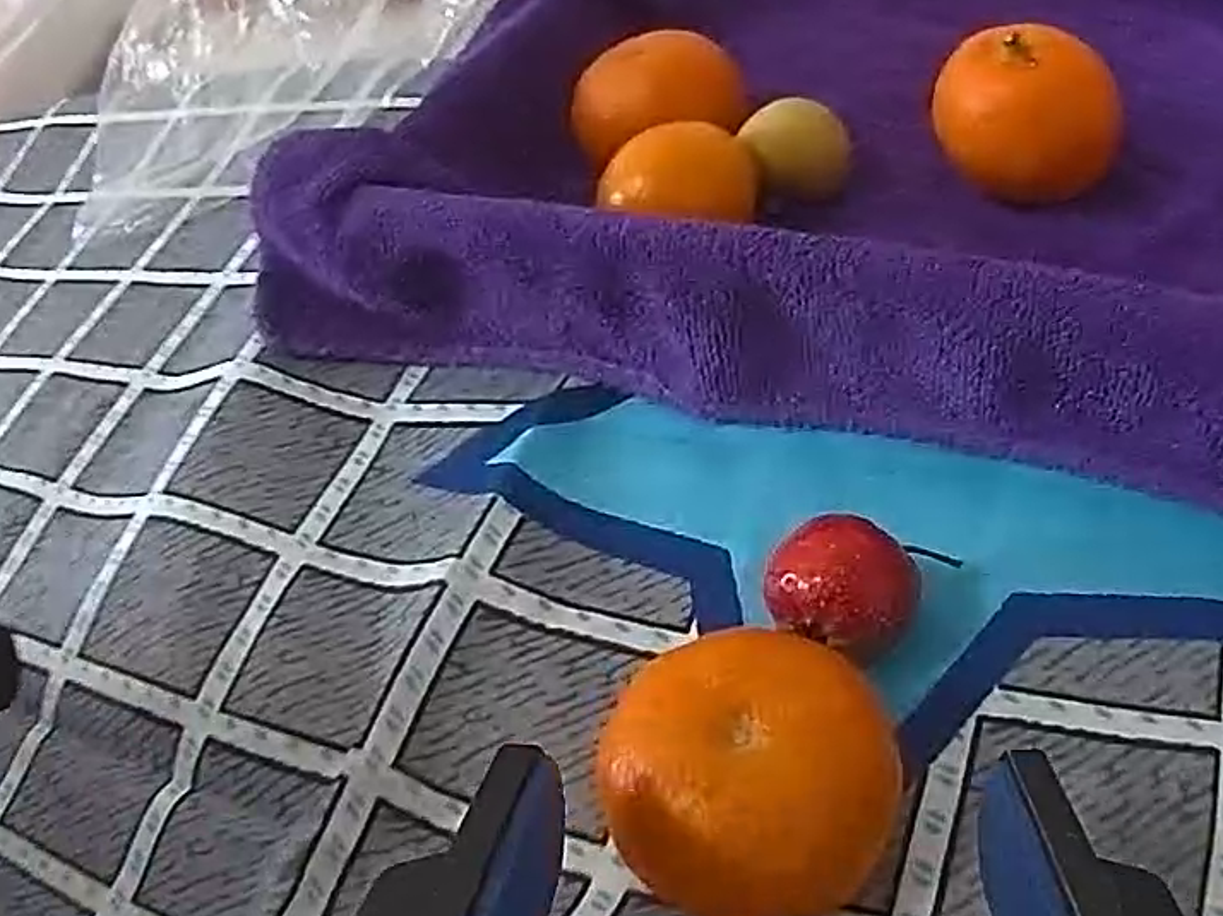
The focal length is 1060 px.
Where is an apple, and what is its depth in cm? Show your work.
Location: (840, 579)
Endpoints: (774, 553), (915, 610)
Apparent span = √((915 - 774)² + (610 - 553)²) = 152 px
True span ≈ 2.2 cm
Depth = focal length × true span / apparent span = 1060 × 2.2 / 152 = 15.3 cm
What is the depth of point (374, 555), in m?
0.19
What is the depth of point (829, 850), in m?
0.12
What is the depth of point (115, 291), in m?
0.26
